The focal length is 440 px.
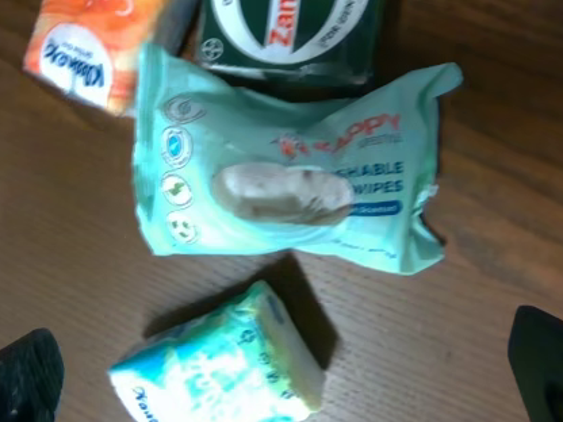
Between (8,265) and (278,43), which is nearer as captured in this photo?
(278,43)

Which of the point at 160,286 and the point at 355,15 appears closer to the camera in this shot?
the point at 355,15

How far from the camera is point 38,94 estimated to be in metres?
0.200

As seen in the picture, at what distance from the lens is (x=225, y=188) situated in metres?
0.150

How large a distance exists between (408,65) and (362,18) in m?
0.032

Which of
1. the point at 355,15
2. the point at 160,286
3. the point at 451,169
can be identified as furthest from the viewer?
the point at 160,286

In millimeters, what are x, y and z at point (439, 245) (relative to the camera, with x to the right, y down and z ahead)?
(60, 13, 168)

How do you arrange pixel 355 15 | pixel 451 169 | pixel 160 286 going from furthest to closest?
pixel 160 286 > pixel 451 169 > pixel 355 15

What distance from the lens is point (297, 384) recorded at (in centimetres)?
16.1

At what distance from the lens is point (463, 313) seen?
0.173 metres

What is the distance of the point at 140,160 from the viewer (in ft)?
0.518

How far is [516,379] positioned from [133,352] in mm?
145

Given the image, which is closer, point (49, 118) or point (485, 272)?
point (485, 272)

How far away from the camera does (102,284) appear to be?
0.206 metres

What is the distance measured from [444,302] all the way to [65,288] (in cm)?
17.2

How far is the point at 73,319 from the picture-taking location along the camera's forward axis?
21.2 centimetres

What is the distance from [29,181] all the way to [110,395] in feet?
0.363

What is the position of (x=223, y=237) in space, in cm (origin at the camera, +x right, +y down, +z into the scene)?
(-2.0, 0.9, 15.5)

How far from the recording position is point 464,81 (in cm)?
16.2

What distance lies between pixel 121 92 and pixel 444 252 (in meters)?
0.137

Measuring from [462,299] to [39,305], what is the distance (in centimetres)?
19.5

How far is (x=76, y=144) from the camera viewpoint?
0.655 feet

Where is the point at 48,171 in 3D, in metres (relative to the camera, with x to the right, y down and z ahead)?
(-0.111, -0.019, 0.205)
